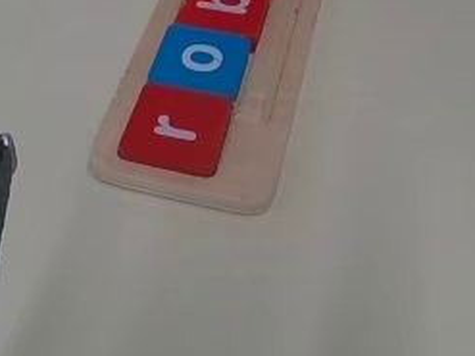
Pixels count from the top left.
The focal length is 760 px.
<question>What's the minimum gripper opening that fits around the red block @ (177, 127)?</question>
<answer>29 mm</answer>
